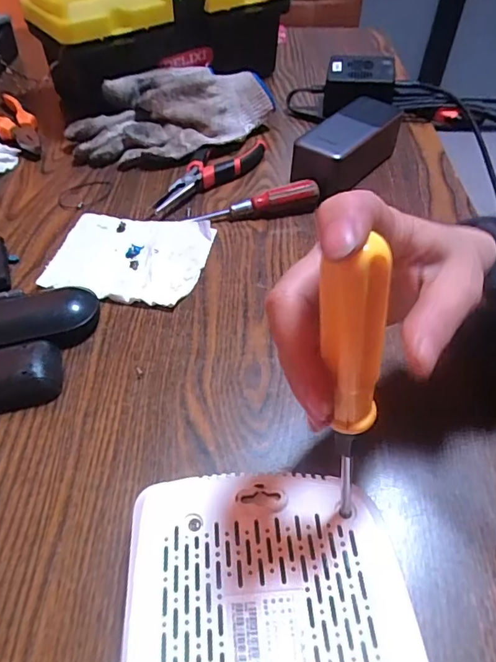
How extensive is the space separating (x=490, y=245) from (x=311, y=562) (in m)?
0.178

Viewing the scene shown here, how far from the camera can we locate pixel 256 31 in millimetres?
589

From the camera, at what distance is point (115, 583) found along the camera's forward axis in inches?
10.08

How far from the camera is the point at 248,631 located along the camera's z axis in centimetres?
21.6

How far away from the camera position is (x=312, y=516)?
0.247 metres

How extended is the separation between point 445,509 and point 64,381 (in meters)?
0.254

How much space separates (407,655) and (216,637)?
81 mm

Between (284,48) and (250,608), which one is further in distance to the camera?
(284,48)

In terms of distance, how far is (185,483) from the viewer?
26.2 cm

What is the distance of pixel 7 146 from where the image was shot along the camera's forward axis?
50.3 centimetres

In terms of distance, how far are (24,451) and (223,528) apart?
139 millimetres

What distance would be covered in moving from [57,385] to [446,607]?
0.849 feet

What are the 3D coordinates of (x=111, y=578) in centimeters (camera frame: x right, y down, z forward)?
(-7.2, 12.9, 25.7)

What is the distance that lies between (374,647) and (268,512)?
7.0 cm

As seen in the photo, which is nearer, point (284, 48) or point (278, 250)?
point (278, 250)

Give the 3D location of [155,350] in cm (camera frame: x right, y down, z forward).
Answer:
(-6.8, 1.4, 35.7)

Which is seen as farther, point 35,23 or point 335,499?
point 35,23

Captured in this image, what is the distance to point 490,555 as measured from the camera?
0.276 m

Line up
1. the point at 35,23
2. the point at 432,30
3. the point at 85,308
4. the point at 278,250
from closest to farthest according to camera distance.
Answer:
the point at 85,308, the point at 278,250, the point at 35,23, the point at 432,30

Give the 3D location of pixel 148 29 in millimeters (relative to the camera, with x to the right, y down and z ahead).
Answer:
(-105, -317, 500)

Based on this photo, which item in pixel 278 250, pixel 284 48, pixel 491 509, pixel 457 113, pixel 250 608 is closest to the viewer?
pixel 250 608

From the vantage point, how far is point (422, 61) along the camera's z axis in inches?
81.07

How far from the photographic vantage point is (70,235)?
0.427 m
